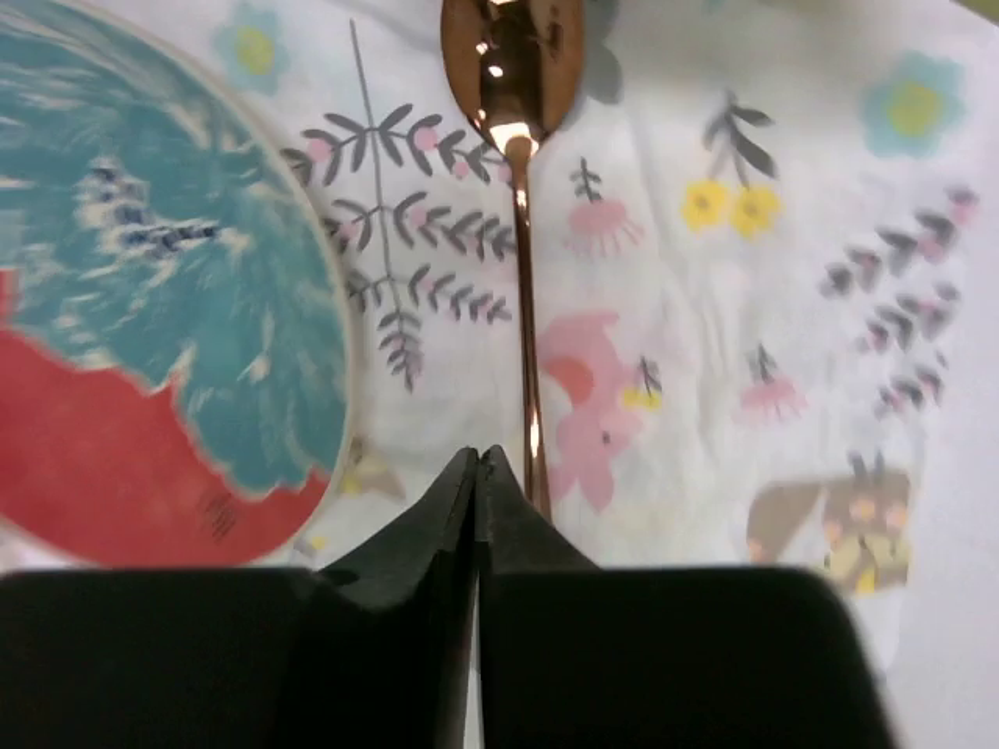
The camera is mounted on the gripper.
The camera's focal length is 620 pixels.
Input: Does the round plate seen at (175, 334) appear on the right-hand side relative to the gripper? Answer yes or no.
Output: No.
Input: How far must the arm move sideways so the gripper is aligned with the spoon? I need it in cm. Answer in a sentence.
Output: Taken left-right from the claw, the spoon is located 0.8 cm to the right.
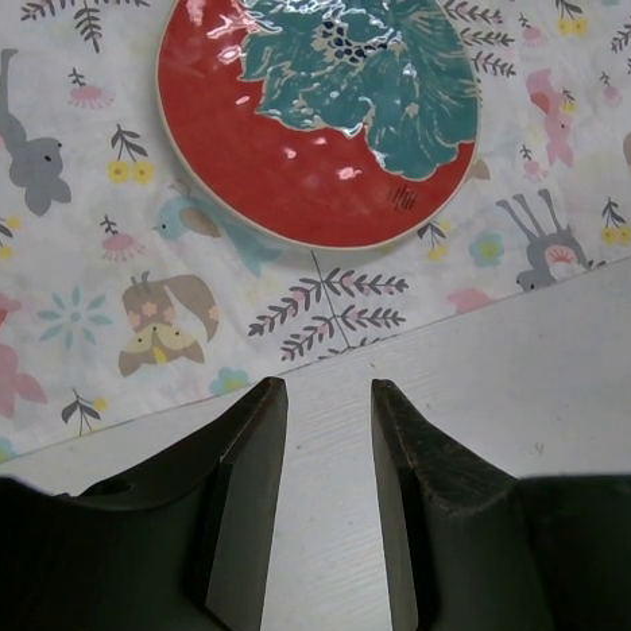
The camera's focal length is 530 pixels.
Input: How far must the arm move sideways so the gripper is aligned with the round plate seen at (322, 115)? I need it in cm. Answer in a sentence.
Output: Taken left-right from the claw, the round plate is located 0.9 cm to the left.
